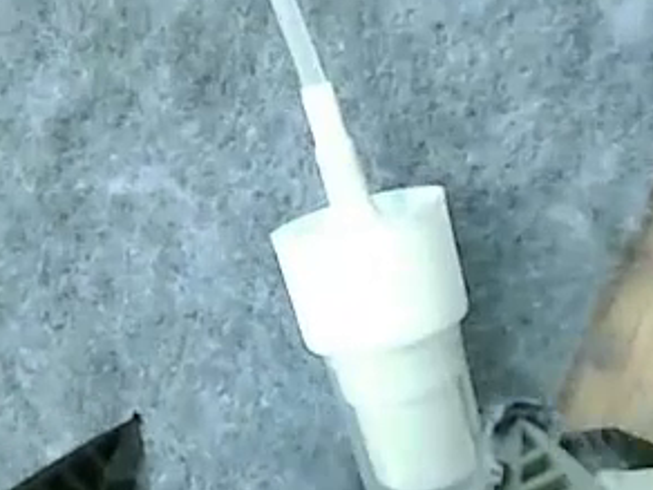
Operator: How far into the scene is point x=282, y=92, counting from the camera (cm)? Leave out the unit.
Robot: 14.6
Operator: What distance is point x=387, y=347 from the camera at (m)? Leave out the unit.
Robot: 0.130
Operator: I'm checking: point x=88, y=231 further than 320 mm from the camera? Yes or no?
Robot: No.
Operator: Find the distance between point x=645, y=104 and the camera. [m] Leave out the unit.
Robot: 0.150
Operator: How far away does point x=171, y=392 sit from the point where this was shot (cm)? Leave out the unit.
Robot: 14.6
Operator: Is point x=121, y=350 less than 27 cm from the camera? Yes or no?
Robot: Yes.
